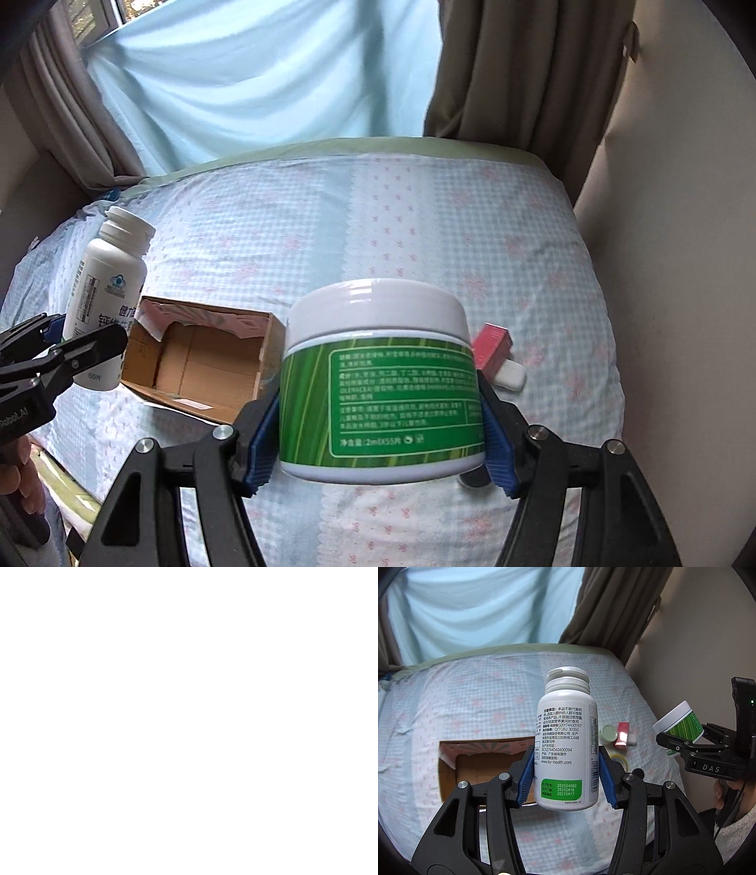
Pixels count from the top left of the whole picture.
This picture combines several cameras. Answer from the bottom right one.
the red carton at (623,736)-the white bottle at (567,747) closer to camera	the white bottle
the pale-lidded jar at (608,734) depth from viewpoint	504 mm
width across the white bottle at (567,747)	43 mm
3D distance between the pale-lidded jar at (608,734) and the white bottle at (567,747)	446 mm
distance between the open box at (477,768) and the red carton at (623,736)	513 mm
